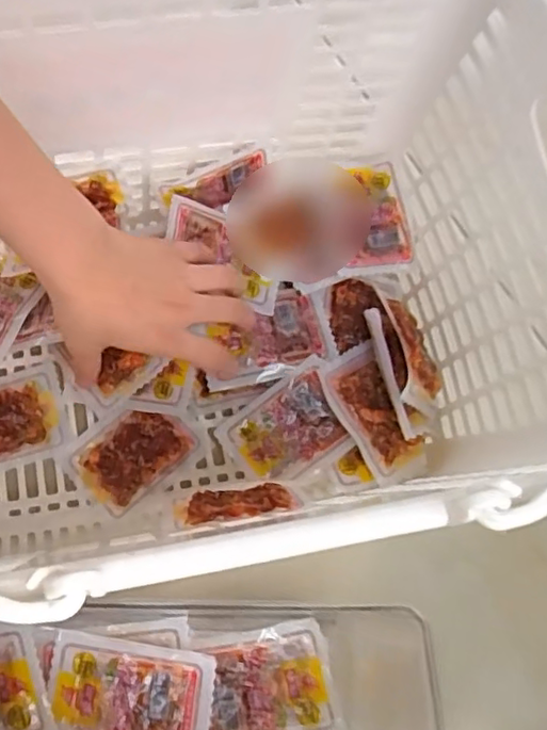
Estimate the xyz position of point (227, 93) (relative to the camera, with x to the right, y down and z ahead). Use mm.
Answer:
(-34, -183, 431)

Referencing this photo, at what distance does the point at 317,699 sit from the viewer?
0.399 meters

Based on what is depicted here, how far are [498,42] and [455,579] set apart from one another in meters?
0.348

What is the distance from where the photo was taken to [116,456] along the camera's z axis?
44.0 centimetres

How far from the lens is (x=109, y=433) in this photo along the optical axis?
0.447m

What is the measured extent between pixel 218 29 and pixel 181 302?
164 millimetres

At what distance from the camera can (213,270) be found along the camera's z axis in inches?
16.26

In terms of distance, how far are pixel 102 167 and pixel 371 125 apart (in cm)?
19.2

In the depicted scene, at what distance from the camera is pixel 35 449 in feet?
1.423

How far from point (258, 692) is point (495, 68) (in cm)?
39.4

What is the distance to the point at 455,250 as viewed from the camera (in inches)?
17.89

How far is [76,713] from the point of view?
1.157ft

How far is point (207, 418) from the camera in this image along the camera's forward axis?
0.471 m

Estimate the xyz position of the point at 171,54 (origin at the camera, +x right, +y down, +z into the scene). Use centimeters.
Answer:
(-6.5, -19.0, 38.6)

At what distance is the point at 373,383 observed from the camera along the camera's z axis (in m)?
0.470

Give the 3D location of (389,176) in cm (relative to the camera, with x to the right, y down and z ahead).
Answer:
(7.9, -13.9, 49.0)
